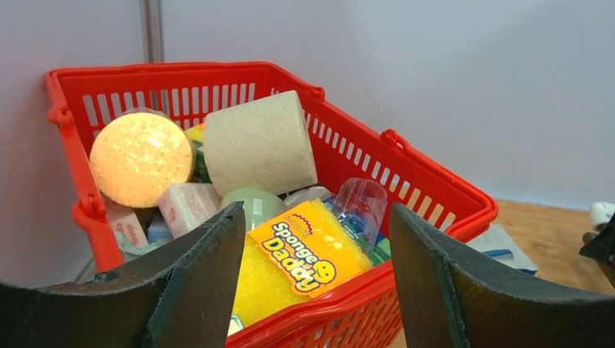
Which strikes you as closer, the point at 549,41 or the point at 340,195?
the point at 340,195

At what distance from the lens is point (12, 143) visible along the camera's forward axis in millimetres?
390

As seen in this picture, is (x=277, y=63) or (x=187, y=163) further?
(x=277, y=63)

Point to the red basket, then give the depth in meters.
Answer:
(426, 174), 0.373 meters

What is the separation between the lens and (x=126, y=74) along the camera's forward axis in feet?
1.558

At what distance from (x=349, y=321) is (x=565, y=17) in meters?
0.691

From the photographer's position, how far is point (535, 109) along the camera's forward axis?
0.714m

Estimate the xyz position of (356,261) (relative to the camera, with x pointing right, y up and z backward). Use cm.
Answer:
(3.5, -6.1, -25.0)

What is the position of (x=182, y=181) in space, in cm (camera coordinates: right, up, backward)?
(-14.1, -0.9, -40.9)

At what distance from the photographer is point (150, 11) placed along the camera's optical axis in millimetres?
630

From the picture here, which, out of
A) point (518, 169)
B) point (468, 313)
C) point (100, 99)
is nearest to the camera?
point (468, 313)

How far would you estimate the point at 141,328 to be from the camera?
62mm

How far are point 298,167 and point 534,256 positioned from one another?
0.533 meters

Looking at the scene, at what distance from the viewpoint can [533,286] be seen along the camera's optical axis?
0.229ft

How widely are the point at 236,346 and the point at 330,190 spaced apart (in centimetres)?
33.9

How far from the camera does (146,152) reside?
1.300 ft

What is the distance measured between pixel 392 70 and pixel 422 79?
63 mm

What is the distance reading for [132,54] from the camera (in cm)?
61.6
